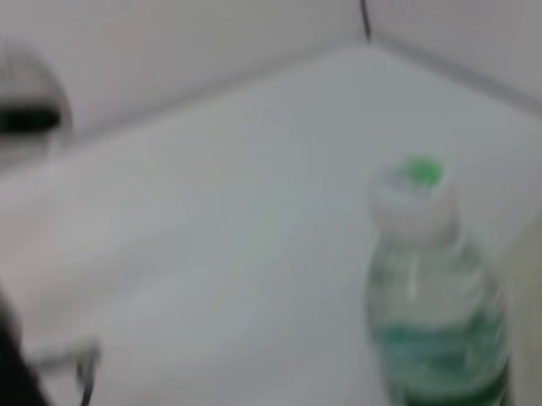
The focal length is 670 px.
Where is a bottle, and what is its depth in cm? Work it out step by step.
Pixel: (438, 326)
Edges: (369, 327), (502, 299)
Apparent size = sqrt((502 - 369)^2 + (327 - 299)^2) = 136 px
True size: about 5.6 cm
Distance = focal length * true size / apparent size = 670 * 5.6 / 136 = 27.6 cm
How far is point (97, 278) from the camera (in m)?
0.518
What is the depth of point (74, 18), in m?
0.667
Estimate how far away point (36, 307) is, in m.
0.502
